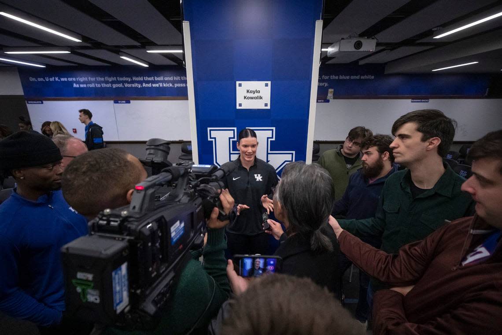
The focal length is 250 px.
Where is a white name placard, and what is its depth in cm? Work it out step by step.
Position in the image: (253, 94)
Edge pixels: (236, 94), (269, 96)
Size in pixels = √((269 − 236)² + (96 − 94)²) = 33 px
Real size ≈ 23.7 cm
Depth = focal length × real size ÷ size in pixels = 250 × 23.7 ÷ 33 = 179.5 cm
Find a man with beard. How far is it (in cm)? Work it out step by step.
Position in the image: (365, 200)
Edge pixels: (356, 318), (374, 135)
Size in pixels = √((374 − 356)² + (318 − 135)²) = 184 px
Real size ≈ 123.5 cm
Depth = focal length × real size ÷ size in pixels = 250 × 123.5 ÷ 184 = 167.8 cm
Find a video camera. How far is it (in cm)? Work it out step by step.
Position in the image: (140, 247)
Edge pixels: (78, 318), (230, 161)
Size in pixels = √((230 − 78)² + (318 − 161)²) = 219 px
Real size ≈ 55.6 cm
Depth = focal length × real size ÷ size in pixels = 250 × 55.6 ÷ 219 = 63.5 cm
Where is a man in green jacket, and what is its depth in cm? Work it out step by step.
Position in the image: (416, 184)
Edge pixels: (377, 288), (442, 114)
Size in pixels = √((442 − 377)² + (288 − 114)²) = 186 px
Real size ≈ 92.0 cm
Depth = focal length × real size ÷ size in pixels = 250 × 92.0 ÷ 186 = 123.7 cm
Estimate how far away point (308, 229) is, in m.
0.965
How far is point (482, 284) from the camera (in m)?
0.729
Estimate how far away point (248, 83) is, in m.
1.747
